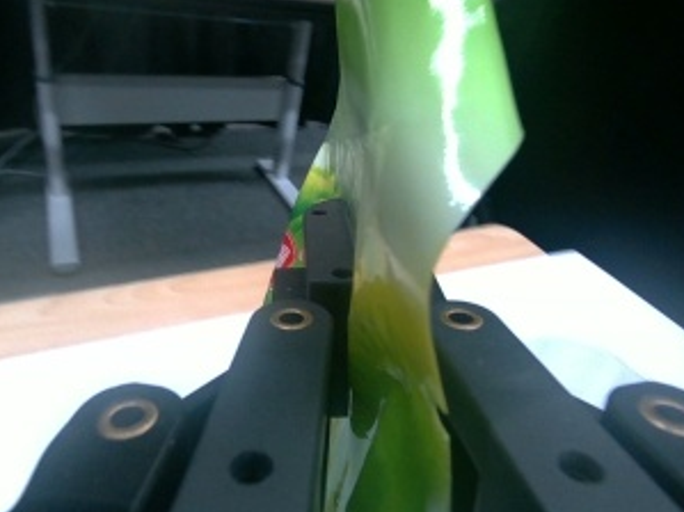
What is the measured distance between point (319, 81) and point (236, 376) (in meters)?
2.292

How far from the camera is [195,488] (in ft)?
0.160

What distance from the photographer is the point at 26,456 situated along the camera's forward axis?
0.232 m

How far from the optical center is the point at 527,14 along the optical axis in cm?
115.9

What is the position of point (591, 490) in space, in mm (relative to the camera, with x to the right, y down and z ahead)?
(24, 23, 50)

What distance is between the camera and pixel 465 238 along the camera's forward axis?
20.58 inches

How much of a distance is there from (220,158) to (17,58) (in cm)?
75.0

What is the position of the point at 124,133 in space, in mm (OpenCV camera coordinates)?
(-861, -484, 1919)

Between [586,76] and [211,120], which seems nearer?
[586,76]

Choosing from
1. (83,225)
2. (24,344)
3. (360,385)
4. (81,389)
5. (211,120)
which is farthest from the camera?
(211,120)

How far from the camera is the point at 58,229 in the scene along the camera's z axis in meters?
1.334

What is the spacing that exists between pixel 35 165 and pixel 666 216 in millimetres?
1766

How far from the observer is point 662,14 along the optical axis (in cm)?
95.4

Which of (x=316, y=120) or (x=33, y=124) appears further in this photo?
(x=316, y=120)

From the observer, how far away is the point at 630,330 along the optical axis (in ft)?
1.430

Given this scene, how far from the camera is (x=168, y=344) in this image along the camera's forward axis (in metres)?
0.310

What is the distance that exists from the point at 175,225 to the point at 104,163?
448mm

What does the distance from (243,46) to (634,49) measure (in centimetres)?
134.6

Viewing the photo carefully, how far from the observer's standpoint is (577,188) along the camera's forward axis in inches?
45.28

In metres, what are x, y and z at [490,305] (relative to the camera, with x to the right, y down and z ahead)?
(0.123, 0.041, 0.419)

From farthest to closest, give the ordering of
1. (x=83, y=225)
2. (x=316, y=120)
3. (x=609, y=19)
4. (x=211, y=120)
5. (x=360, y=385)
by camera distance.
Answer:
(x=316, y=120) → (x=211, y=120) → (x=83, y=225) → (x=609, y=19) → (x=360, y=385)

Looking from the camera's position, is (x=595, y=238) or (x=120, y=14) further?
(x=120, y=14)

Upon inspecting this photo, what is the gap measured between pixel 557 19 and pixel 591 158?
1.056 feet
